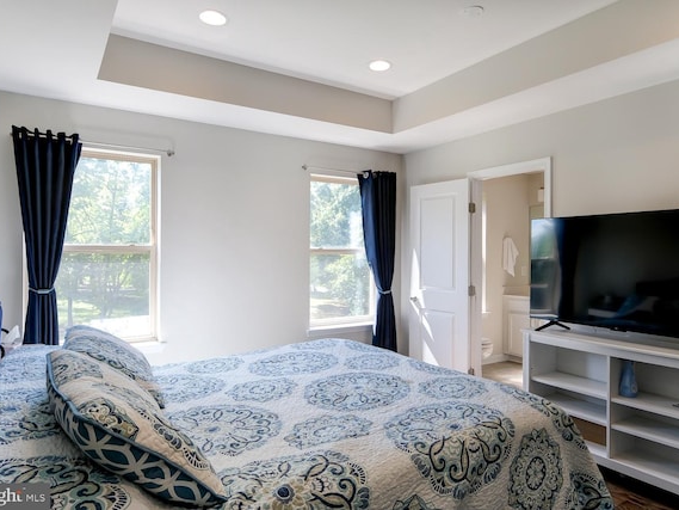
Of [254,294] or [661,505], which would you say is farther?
[254,294]

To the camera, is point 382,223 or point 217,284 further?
point 382,223

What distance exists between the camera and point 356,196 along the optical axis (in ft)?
15.1

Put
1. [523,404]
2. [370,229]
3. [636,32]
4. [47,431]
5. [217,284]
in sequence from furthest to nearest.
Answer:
1. [370,229]
2. [217,284]
3. [636,32]
4. [523,404]
5. [47,431]

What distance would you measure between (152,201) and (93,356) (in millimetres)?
2192

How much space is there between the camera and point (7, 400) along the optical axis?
1.47 metres

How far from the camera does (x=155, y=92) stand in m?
2.95

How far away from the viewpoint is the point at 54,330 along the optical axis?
302 cm

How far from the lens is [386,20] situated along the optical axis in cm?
257

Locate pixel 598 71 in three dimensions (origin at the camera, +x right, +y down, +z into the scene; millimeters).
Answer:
(1516, -1076, 2515)

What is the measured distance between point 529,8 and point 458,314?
245 centimetres

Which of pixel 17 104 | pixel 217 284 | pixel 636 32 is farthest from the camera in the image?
pixel 217 284

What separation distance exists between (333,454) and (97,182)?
293 centimetres

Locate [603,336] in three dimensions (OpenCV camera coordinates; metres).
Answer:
(1.72, 0.53, 2.80)

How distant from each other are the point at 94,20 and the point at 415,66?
2.08 meters

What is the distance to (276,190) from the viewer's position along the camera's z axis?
157 inches

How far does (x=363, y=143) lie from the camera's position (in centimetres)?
430

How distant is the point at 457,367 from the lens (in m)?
3.95

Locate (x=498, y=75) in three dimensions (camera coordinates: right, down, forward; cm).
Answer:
(110, -124, 299)

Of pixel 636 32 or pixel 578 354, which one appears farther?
pixel 578 354

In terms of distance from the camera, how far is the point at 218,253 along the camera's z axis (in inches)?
146

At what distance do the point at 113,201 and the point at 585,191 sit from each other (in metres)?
3.50

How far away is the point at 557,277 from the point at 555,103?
124 centimetres
